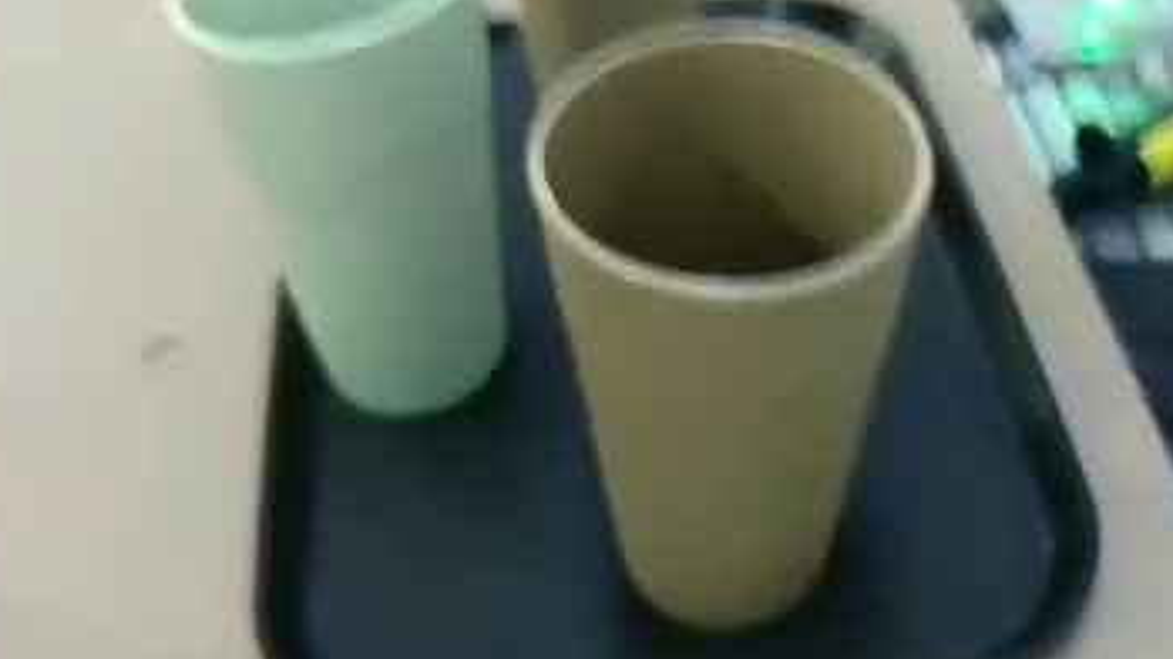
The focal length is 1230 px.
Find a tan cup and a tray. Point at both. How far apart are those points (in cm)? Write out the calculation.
Tan cup: pixel (727, 169), depth ~ 30.7 cm
Tray: pixel (448, 613), depth ~ 36.2 cm
Offset across the image ~ 15.1 cm
Depth offset = 36.2 - 30.7 = 5.5 cm
Straight-line distance = sqrt(offset across the image**2 + depth offset**2) = sqrt(15.1**2 + 5.5**2) = 16.1 cm
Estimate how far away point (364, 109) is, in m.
0.297
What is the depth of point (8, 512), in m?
0.377
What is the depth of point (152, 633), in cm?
35.4
